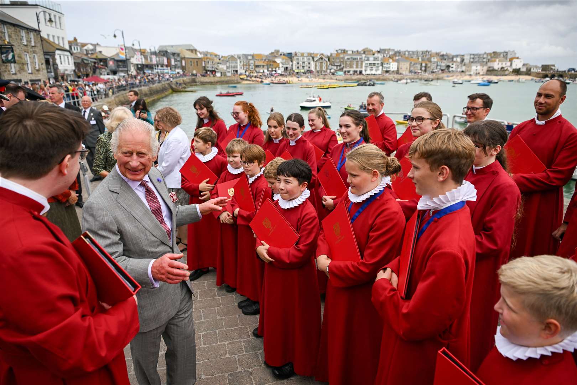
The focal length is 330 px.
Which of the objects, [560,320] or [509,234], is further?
[509,234]

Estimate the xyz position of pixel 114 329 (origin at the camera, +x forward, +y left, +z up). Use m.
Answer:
(1.57, 0.82, -0.65)

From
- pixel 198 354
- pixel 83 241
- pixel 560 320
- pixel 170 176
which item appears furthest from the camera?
pixel 170 176

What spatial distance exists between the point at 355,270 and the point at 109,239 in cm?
176

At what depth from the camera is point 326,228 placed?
112 inches

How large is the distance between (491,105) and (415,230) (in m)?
3.66

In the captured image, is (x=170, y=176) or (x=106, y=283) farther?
(x=170, y=176)

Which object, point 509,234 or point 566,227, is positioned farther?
point 566,227

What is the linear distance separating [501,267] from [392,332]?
0.94m

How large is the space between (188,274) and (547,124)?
441cm

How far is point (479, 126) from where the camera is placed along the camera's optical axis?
2832 mm

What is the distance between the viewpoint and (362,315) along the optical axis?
2705 mm

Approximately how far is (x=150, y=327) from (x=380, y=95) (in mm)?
5958

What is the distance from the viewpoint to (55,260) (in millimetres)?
1355

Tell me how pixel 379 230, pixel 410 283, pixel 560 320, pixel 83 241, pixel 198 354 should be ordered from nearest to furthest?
pixel 560 320, pixel 83 241, pixel 410 283, pixel 379 230, pixel 198 354

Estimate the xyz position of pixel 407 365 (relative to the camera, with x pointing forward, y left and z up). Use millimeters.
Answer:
(2061, -737, -1064)

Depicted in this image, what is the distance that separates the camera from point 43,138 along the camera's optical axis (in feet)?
4.55

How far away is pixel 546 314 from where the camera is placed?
1335 mm

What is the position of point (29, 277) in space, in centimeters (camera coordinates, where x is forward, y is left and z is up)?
(127, 98, -32)

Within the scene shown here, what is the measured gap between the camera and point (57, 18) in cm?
5788

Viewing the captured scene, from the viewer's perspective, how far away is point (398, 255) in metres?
2.70

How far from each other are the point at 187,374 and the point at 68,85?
93.1 feet

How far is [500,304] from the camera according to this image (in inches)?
58.1
